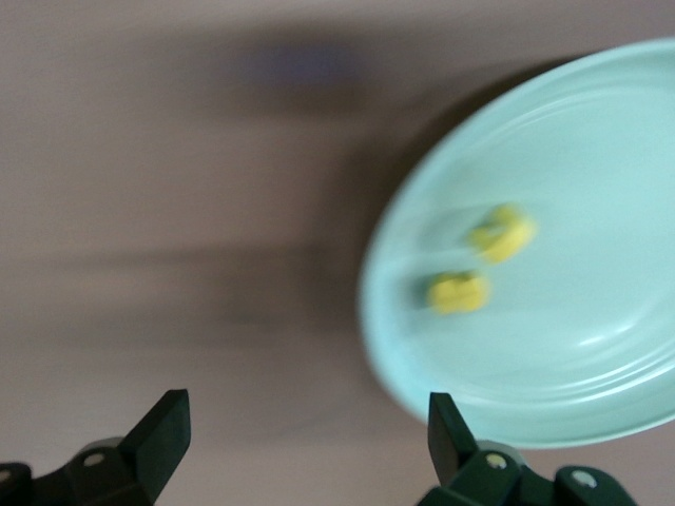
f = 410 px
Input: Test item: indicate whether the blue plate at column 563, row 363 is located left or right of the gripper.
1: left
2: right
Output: 2
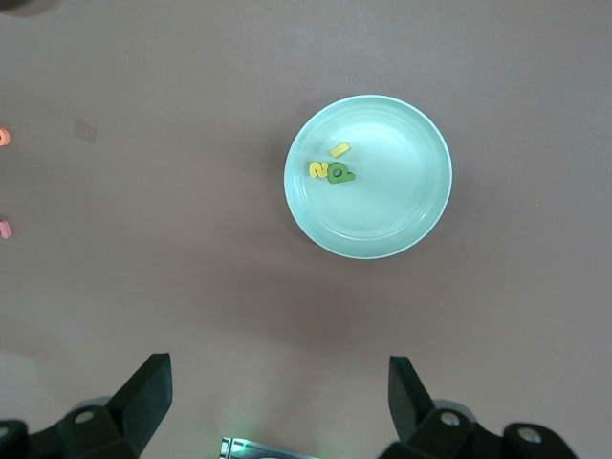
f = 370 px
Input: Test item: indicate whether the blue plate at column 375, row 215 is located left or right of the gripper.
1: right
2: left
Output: 1
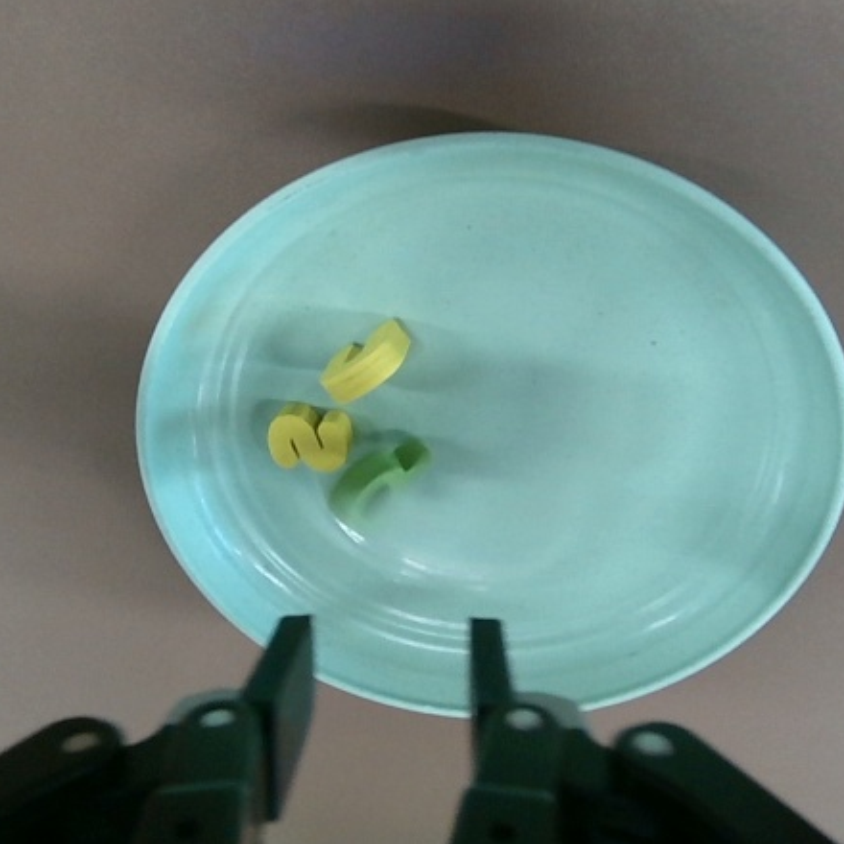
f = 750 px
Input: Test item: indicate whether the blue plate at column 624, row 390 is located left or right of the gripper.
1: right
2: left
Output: 1
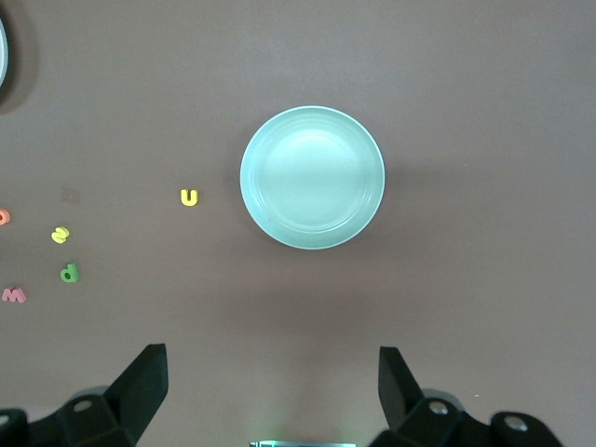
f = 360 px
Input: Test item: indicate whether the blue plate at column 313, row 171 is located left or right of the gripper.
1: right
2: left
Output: 1
